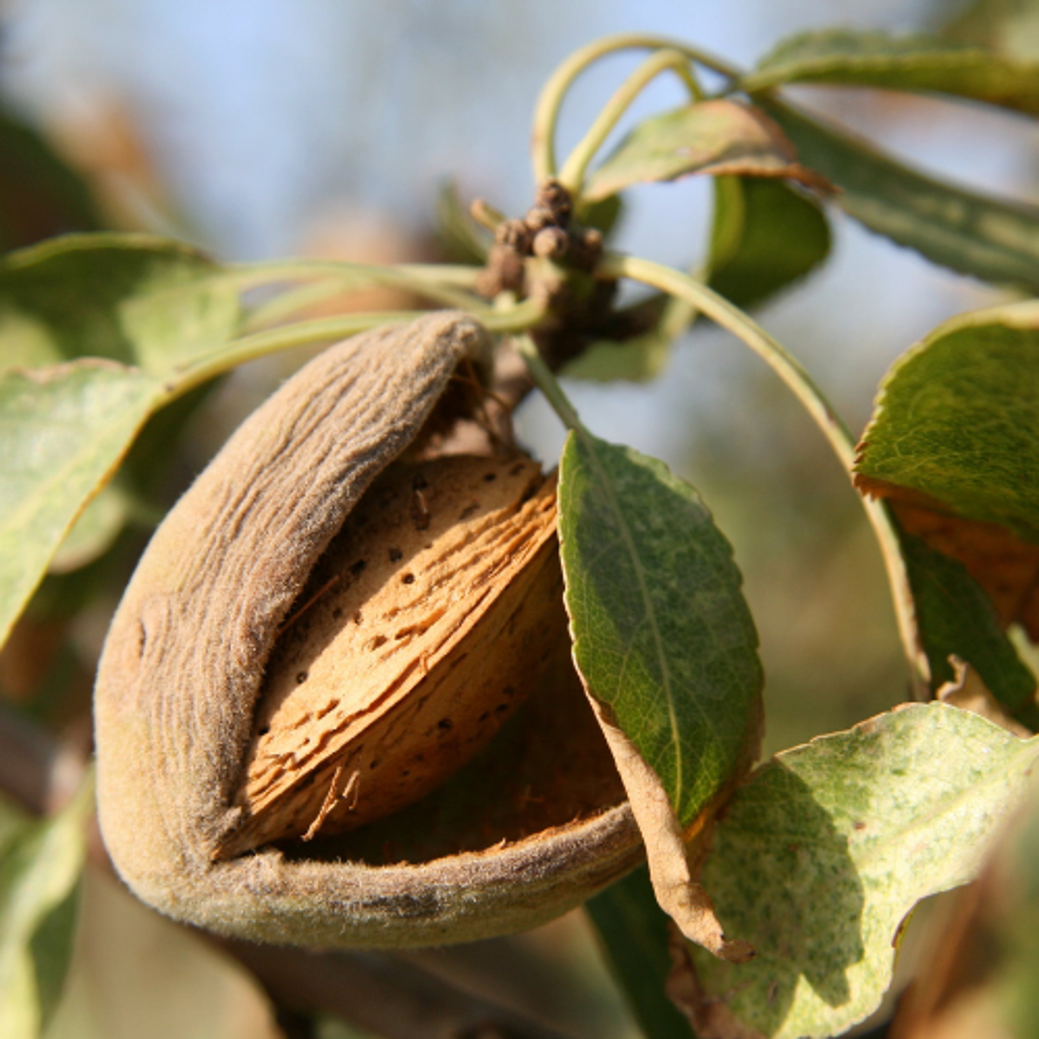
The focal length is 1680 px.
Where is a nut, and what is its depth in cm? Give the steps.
Location: (233, 638)
Opposite edges: (283, 389), (395, 944)
Apparent span = sqrt((395 - 283)^2 + (944 - 389)^2) = 566 px
Physical span: about 3.5 cm
Depth = focal length * physical span / apparent span = 1680 * 3.5 / 566 = 10.4 cm
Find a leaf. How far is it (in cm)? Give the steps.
Location: (659, 651)
Opposite edges: (618, 447), (717, 950)
Apparent span = sqrt((717 - 618)^2 + (950 - 447)^2) = 513 px
Physical span: about 3.2 cm
Depth = focal length * physical span / apparent span = 1680 * 3.2 / 513 = 10.5 cm
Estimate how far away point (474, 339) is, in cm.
11.5
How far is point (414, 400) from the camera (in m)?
0.110
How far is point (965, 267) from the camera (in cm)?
14.4
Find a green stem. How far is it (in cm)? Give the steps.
Location: (819, 418)
Opposite edges: (649, 260), (927, 684)
Apparent span = sqrt((927 - 649)^2 + (684 - 260)^2) = 507 px
Physical span: about 3.5 cm
Depth = focal length * physical span / apparent span = 1680 * 3.5 / 507 = 11.6 cm
